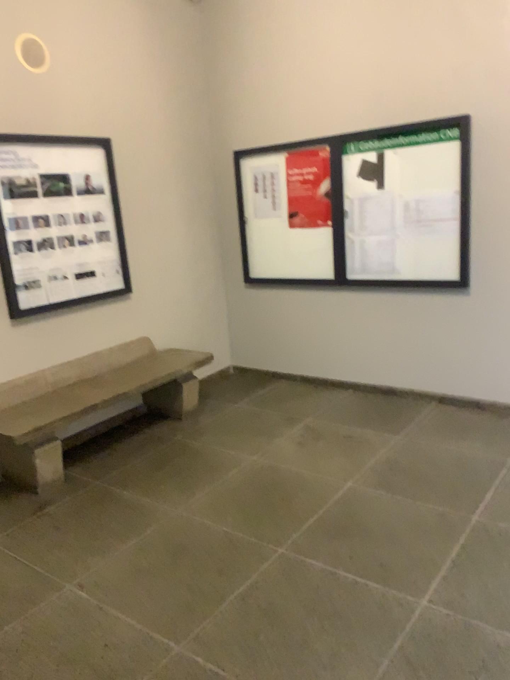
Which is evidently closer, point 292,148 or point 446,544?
point 446,544

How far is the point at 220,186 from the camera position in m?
4.97

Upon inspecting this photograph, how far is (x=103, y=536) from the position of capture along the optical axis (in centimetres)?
284

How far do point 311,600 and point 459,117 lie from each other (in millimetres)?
3066

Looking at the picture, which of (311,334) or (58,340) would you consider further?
(311,334)

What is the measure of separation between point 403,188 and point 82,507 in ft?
9.76

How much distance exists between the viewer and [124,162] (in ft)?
13.9

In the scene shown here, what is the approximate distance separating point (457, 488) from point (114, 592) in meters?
1.81

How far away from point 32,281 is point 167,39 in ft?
7.46

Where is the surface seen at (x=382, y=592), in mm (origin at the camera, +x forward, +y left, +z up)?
(2291, -524, -1058)

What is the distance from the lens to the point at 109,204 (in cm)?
413

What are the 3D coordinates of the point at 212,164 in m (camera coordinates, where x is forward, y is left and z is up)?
(4.91, 0.36, 1.47)

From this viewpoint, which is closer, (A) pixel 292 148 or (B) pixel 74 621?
(B) pixel 74 621

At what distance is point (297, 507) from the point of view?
9.72 ft

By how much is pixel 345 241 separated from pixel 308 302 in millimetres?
633

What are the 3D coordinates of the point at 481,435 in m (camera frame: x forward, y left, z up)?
(3.64, -1.47, -0.67)

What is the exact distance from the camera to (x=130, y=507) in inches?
122

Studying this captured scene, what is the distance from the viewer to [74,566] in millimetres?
2623

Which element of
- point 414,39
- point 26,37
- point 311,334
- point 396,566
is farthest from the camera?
point 311,334

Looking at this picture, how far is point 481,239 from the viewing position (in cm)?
378

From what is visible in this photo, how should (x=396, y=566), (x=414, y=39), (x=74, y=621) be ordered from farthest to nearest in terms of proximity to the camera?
(x=414, y=39), (x=396, y=566), (x=74, y=621)

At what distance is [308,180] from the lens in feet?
14.6

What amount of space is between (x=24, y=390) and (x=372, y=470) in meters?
2.25
